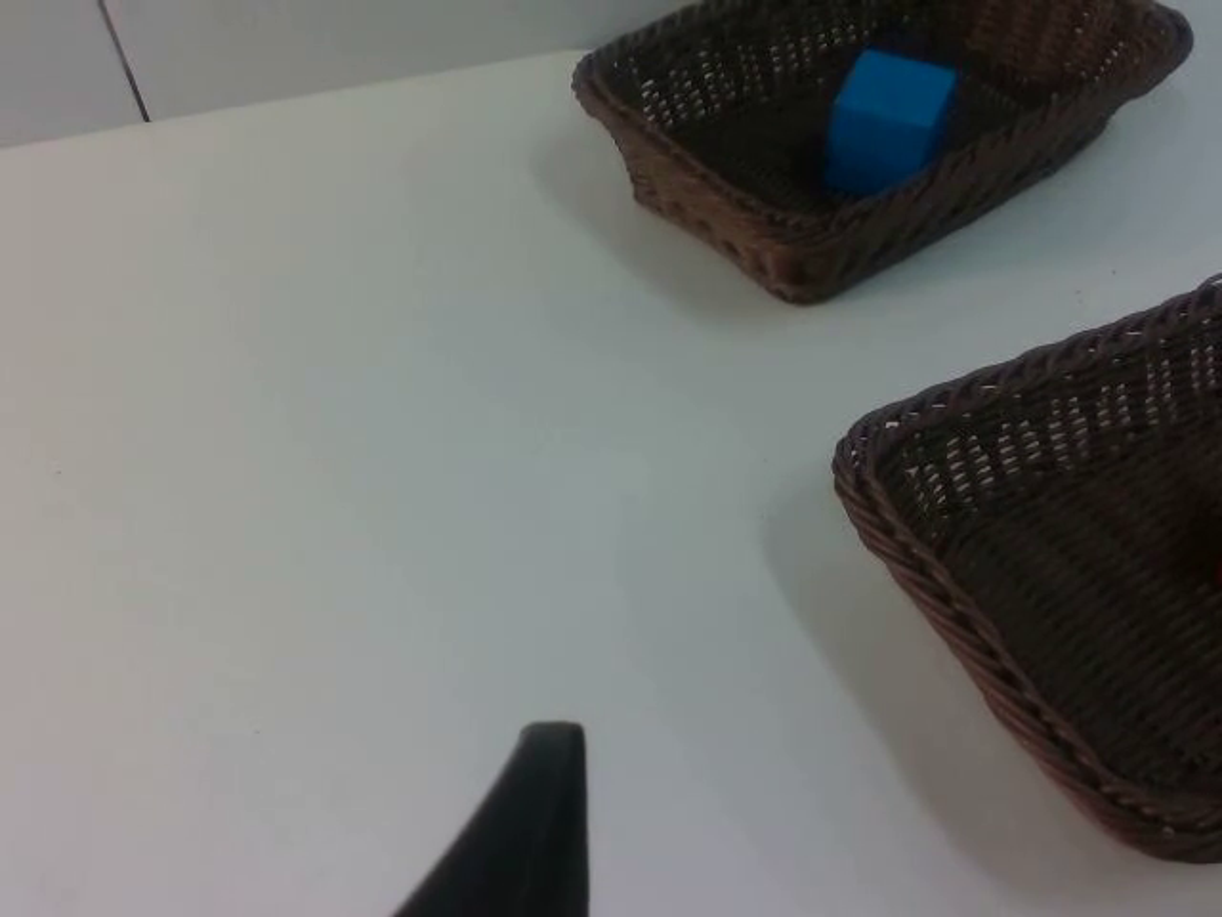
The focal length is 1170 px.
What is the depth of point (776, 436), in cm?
53.0
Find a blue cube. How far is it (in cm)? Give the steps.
Position in the image: (888, 119)
Edges: (831, 112), (940, 141)
Apparent size = √((940 - 831)² + (141 - 112)²) = 113 px
True size ≈ 5.5 cm
Depth = focal length × true size / apparent size = 1170 × 5.5 / 113 = 56.9 cm
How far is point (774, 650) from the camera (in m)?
0.457
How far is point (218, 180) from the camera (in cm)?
67.0
